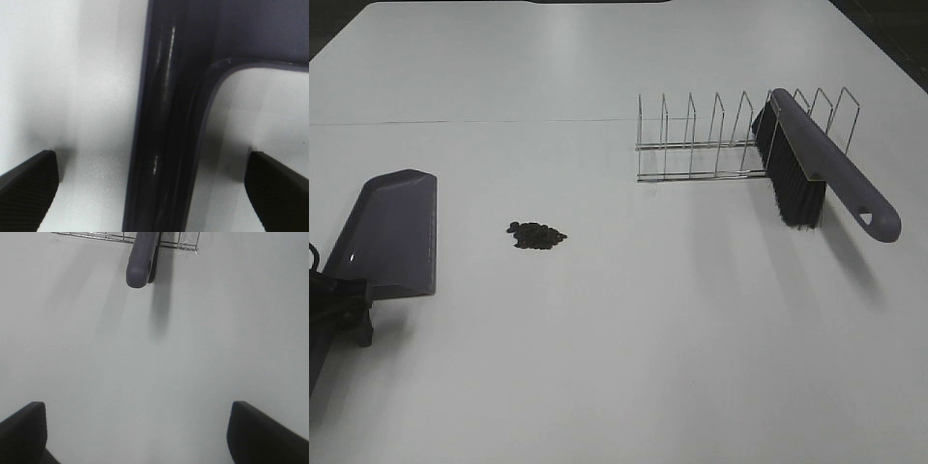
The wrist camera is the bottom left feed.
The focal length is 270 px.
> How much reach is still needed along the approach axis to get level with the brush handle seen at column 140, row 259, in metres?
0.229
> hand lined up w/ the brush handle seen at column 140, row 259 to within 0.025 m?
no
